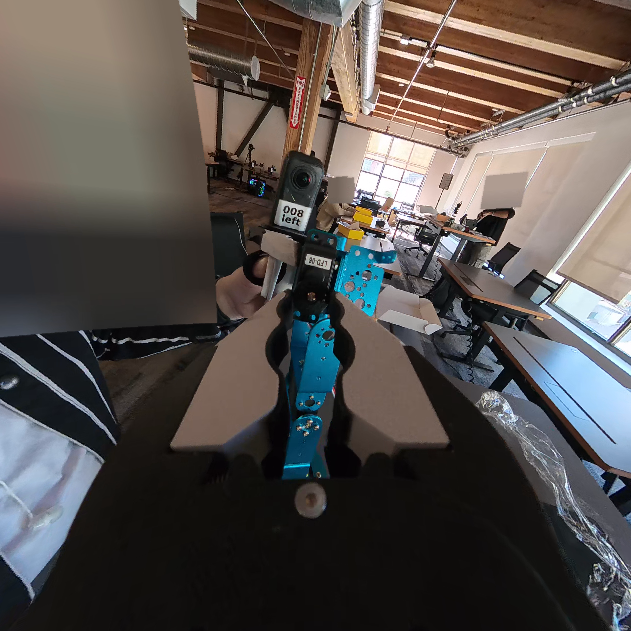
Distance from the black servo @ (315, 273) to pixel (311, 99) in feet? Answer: 11.8 feet
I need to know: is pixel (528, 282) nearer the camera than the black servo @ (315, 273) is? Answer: no
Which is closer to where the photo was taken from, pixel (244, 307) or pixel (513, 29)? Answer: pixel (244, 307)
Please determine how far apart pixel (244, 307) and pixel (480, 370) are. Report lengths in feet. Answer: 10.3 feet
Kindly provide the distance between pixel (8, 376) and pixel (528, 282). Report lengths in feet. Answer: 12.2 feet
